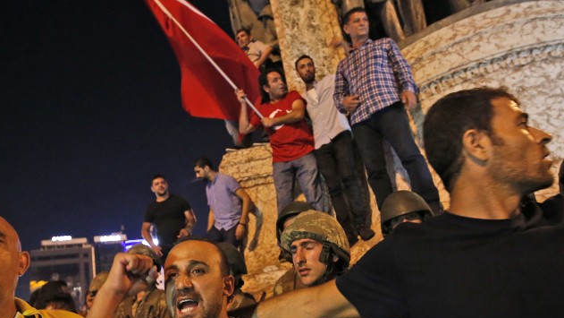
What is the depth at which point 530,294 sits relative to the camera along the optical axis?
1.40 meters

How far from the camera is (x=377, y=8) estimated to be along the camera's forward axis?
7.63 meters

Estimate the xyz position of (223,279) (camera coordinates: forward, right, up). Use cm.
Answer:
(203, -24, -50)

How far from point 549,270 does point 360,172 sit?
433cm

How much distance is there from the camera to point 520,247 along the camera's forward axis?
1476mm

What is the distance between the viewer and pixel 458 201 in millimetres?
1697

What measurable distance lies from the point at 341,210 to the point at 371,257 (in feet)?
11.6

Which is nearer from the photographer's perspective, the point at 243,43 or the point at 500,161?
the point at 500,161

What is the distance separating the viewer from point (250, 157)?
24.1ft

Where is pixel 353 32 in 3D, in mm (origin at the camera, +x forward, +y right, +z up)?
(5304, 725, 1282)

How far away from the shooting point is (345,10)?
24.7 feet

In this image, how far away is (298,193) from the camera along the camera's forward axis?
20.5ft

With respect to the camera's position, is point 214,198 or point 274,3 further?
point 274,3

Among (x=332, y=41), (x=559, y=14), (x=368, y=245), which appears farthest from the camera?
(x=332, y=41)

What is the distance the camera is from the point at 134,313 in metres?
3.99

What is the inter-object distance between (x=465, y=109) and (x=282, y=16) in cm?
726

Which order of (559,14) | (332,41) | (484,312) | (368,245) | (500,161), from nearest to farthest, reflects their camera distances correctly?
(484,312), (500,161), (368,245), (559,14), (332,41)

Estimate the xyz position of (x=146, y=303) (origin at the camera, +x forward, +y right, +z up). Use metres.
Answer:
(3.86, -1.09, -1.16)

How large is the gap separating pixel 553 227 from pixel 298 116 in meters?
4.17

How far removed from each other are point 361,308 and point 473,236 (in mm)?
425

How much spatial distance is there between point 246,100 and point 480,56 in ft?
9.38

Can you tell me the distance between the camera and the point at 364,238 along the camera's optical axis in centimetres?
501
